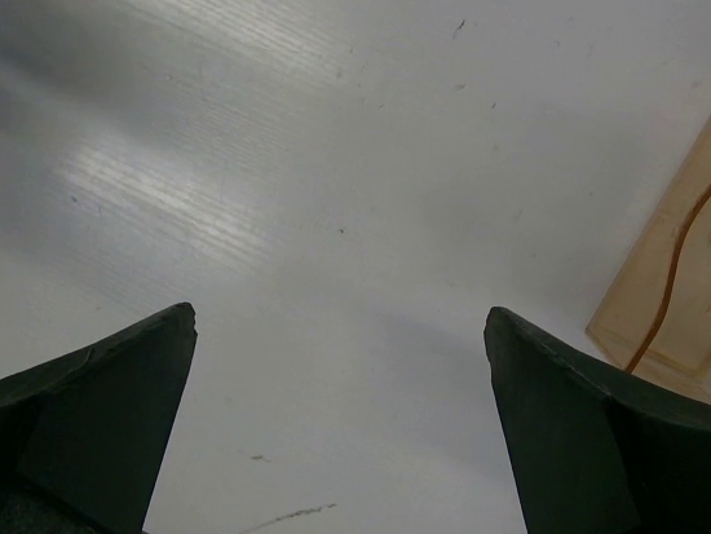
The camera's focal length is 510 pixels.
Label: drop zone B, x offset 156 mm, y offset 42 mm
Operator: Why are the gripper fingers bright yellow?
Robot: They aren't bright yellow; the gripper fingers are dark, almost black.
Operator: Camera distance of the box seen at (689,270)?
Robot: ~26.9 cm
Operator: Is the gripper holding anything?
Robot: No, it's empty.
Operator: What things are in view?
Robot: A scuffed pale surface, two dark gripper fingers, and a tan box-like object with a brown cord-like strip.
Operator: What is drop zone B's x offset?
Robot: 156 mm
